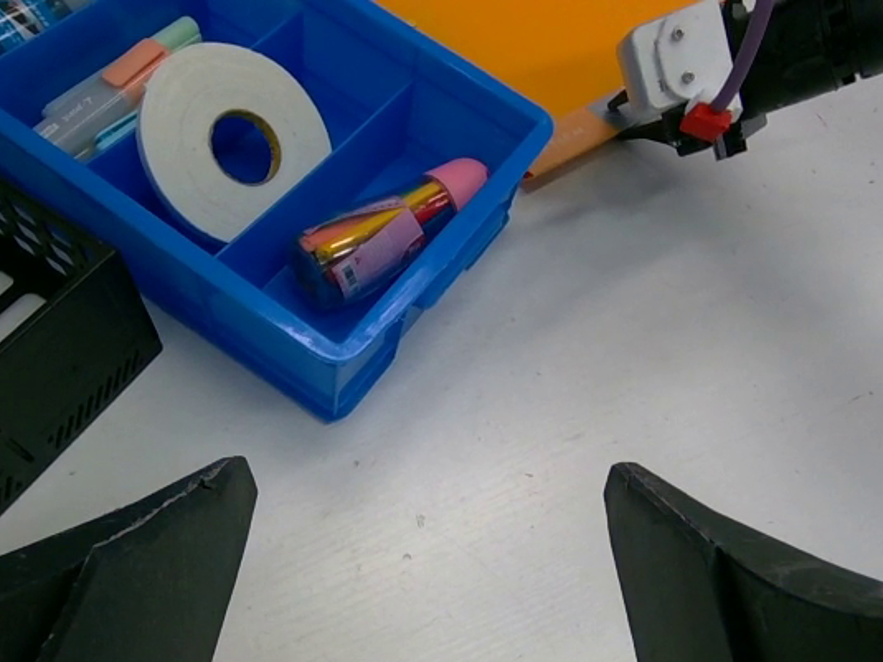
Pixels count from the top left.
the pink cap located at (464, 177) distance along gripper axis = 25.9 cm.
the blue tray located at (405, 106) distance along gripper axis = 29.9 cm.
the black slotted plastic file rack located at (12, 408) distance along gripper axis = 8.3 cm.
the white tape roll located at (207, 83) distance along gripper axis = 26.4 cm.
